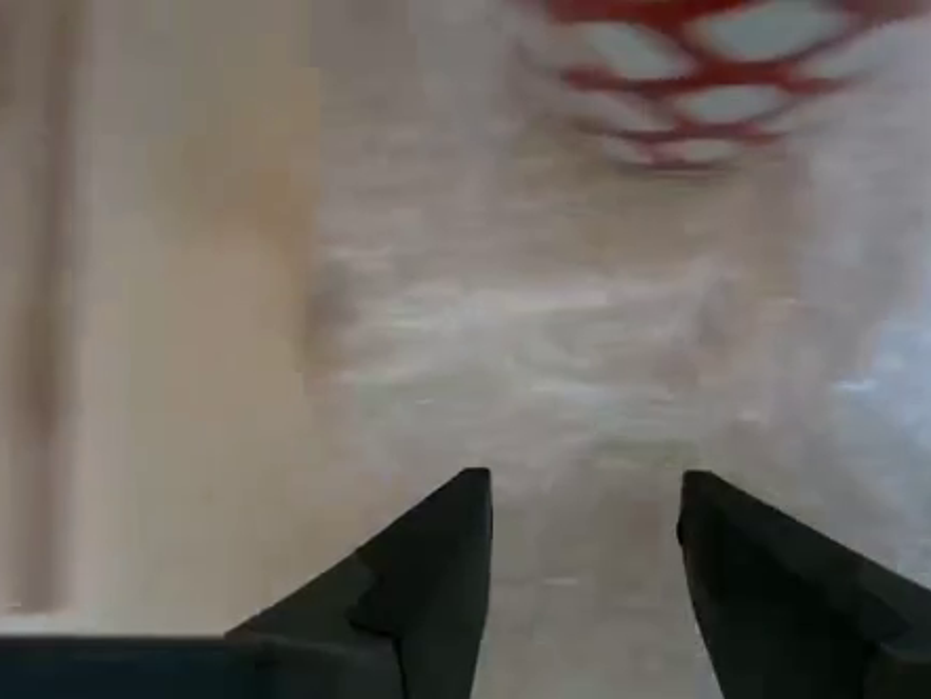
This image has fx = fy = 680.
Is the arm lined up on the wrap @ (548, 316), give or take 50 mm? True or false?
True.

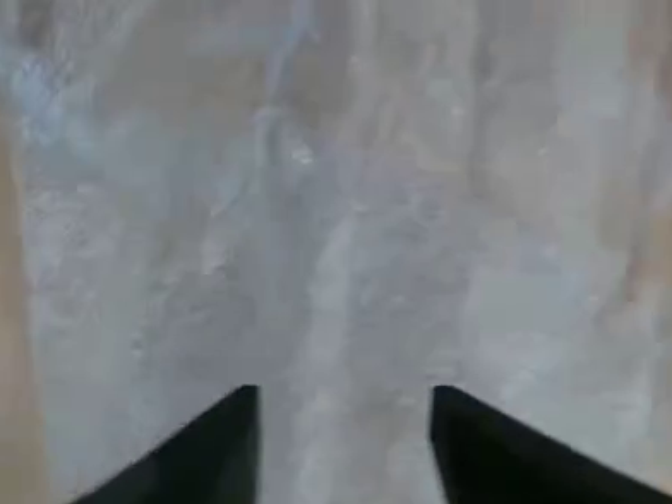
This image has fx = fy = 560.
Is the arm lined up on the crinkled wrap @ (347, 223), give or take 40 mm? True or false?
True.

